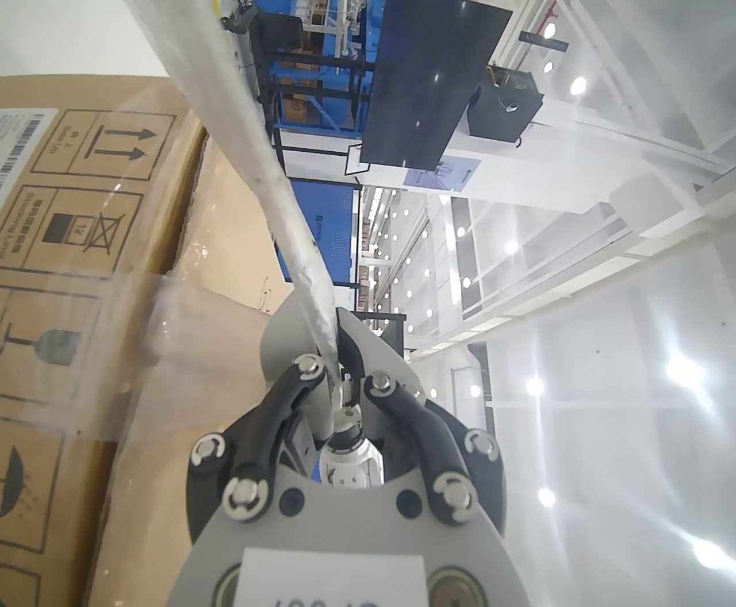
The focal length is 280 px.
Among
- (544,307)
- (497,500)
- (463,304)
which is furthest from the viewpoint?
(463,304)

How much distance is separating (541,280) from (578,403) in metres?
1.891

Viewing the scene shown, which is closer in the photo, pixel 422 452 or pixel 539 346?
pixel 422 452

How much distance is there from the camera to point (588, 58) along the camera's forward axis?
2924mm

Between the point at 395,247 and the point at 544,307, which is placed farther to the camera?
the point at 395,247

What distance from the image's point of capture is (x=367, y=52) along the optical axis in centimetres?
214.5

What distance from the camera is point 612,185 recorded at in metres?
3.443

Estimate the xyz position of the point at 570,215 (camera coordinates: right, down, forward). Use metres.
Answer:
(3.330, -1.416, 4.033)

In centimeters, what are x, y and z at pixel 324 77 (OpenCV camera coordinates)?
(-24.9, -213.2, 245.0)

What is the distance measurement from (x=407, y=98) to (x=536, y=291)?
3455 millimetres

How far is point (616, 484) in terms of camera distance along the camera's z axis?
10.755 feet

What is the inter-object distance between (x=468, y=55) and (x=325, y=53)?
1372 millimetres

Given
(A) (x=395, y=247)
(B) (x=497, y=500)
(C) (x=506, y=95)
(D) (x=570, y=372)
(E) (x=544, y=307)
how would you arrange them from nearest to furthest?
(B) (x=497, y=500)
(C) (x=506, y=95)
(D) (x=570, y=372)
(E) (x=544, y=307)
(A) (x=395, y=247)

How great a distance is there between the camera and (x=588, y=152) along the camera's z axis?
10.439 feet

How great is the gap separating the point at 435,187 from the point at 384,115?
174.1 cm

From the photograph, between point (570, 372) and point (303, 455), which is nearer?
point (303, 455)

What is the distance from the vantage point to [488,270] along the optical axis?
16.143 ft

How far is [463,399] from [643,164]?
14.403ft

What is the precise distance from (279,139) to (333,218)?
3.561ft

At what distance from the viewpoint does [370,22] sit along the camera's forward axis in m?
2.152

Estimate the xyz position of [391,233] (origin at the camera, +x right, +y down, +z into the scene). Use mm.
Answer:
(875, -1655, 6062)

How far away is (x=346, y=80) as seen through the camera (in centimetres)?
234.9

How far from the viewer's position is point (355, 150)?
9.393 feet
